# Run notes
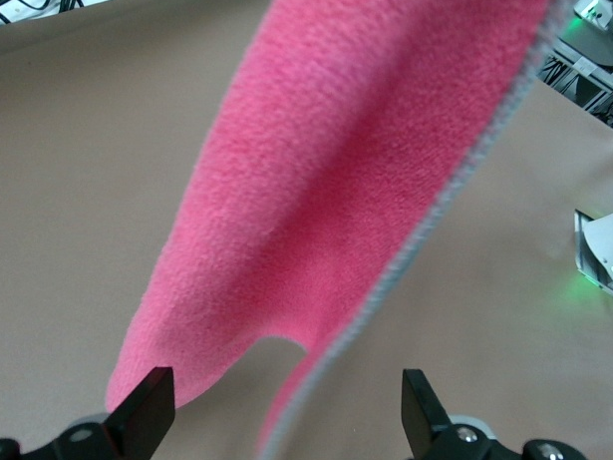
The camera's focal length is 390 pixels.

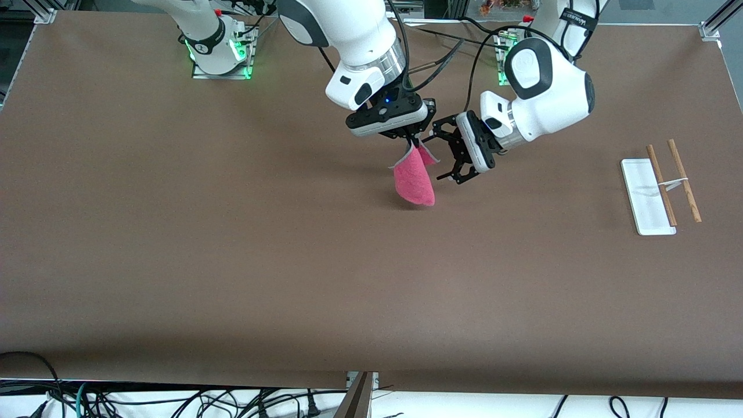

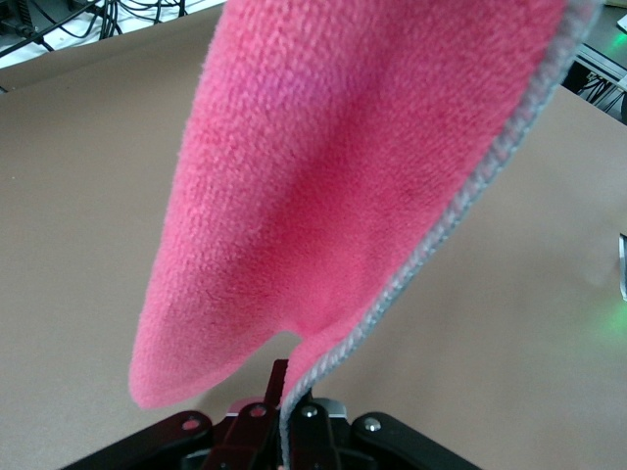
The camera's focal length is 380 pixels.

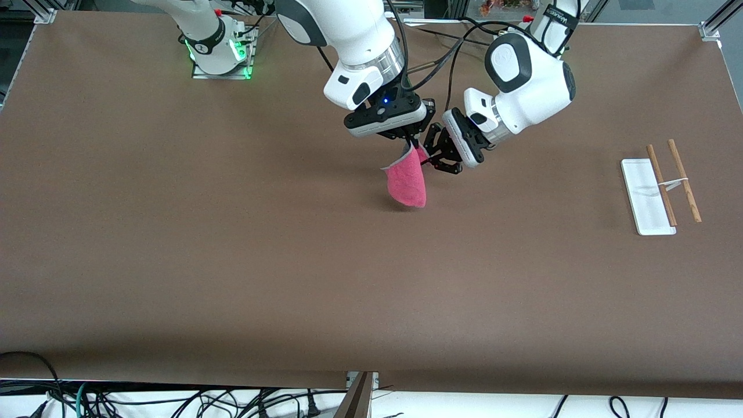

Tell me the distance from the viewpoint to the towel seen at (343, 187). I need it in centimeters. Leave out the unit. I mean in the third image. 13.4
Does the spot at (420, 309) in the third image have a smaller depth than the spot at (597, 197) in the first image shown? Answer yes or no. Yes
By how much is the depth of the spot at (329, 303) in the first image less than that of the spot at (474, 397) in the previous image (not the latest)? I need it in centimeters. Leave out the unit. 24.2
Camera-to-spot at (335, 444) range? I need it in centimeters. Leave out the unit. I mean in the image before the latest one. 9.9
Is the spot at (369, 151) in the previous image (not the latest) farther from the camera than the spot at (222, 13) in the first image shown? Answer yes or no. No
